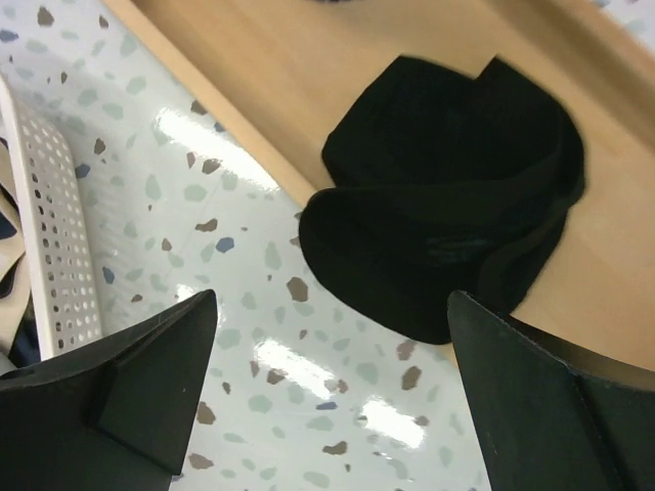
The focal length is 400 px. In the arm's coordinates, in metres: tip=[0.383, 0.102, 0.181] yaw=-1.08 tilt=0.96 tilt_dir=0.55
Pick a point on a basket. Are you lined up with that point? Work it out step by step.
Basket: pixel (64, 301)
Spot straight below the gripper: (348, 293)
Offset right in the image ≈ -0.197 m
Offset up in the image ≈ -0.006 m
Image right, in the arm's axes = (cos(yaw), sin(yaw)) = (cos(-1.08), sin(-1.08)) = (0.471, -0.882)
Image up, in the arm's axes = (-sin(yaw), cos(yaw)) = (0.882, 0.471)
Move = offset right · image right + offset up · image up = -0.197 · (0.471, -0.882) + (-0.006) · (0.882, 0.471) = (-0.098, 0.171) m
Goal = tip + move = (0.383, 0.102) + (-0.098, 0.171) = (0.285, 0.273) m
Length of the move = √((-0.098)² + 0.171²) = 0.197 m
Lined up (within 0.02 m)? 0.197 ≥ 0.02, so no
